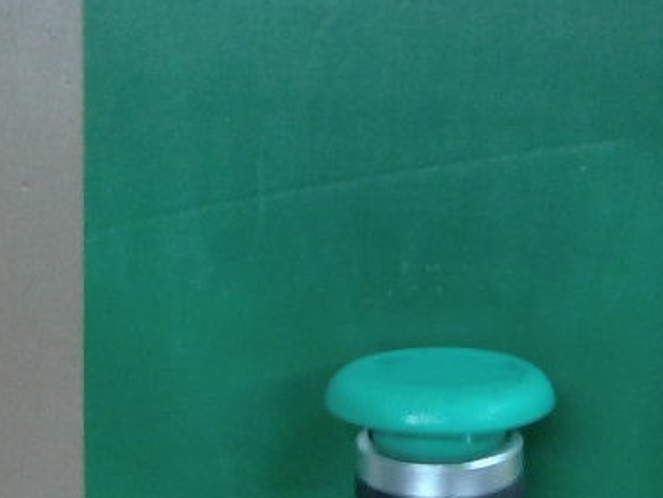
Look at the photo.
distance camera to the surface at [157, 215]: 0.15 meters
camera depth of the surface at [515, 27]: 0.14 meters
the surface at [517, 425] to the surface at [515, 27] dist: 0.07 meters
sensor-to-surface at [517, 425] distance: 0.14 meters
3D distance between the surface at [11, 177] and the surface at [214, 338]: 0.11 meters
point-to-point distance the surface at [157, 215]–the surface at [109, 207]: 0.01 meters
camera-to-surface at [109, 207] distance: 0.15 meters
